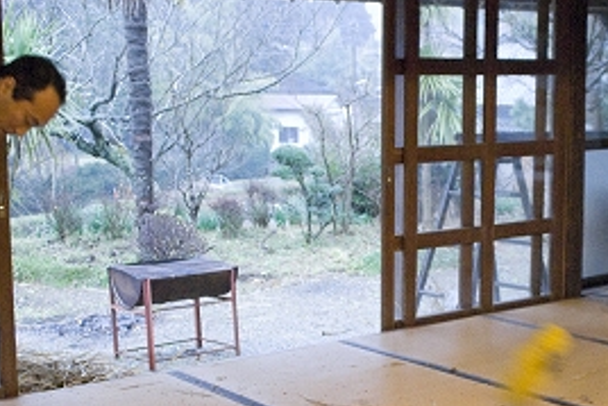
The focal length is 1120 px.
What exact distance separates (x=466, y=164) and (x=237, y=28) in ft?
27.0

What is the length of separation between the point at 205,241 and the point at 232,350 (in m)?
4.02

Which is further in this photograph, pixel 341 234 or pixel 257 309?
pixel 341 234

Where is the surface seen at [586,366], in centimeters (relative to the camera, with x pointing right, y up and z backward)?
(118, -68, -457)

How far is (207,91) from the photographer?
13.3 metres

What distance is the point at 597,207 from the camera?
6.41m

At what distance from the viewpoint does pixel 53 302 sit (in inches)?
465

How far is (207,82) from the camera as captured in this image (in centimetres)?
1330

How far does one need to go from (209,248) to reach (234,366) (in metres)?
8.66

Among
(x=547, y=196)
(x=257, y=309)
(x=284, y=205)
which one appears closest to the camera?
(x=547, y=196)

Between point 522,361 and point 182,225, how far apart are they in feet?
27.6

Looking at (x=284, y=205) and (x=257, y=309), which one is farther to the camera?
(x=284, y=205)

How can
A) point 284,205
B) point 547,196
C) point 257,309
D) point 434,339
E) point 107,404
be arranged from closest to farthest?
point 107,404, point 434,339, point 547,196, point 257,309, point 284,205

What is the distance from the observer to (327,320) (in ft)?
37.7

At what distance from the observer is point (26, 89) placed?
3.09m

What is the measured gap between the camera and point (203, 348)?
942 cm

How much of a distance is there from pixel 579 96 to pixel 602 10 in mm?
687

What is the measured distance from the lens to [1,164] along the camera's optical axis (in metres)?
4.18

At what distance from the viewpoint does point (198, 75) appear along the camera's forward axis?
1323 centimetres

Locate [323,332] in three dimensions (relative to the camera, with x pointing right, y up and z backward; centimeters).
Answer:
(19, -129, -1106)

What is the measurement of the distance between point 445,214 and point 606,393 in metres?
1.64

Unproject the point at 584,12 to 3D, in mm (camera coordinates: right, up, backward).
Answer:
(1489, 1010, -5926)

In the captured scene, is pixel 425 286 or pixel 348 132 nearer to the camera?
pixel 425 286
